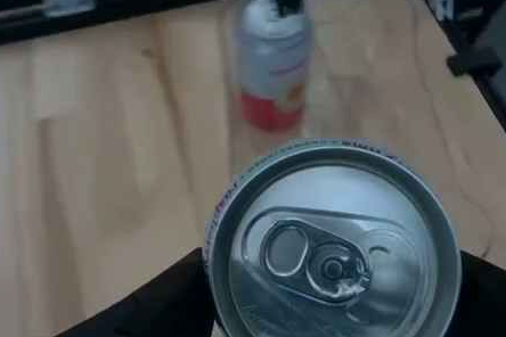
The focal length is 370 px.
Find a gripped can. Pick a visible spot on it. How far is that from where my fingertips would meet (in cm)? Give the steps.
Where the fingertips would meet: pixel (314, 264), depth ≈ 11.0 cm
Gripped can: pixel (332, 254), depth ≈ 8.4 cm
Forward = object depth - fingertip depth = 8.4 - 11.0 = -2.6 cm
Right of the fingertips ≈ 0.2 cm
Down from the fingertips ≈ -0.7 cm
Distance = √(forward² + right² + down²) = √((-2.6)² + 0.2² + (-0.7)²) = 2.7 cm
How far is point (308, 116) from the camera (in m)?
0.39
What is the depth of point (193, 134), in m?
0.38
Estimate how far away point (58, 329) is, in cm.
31.0
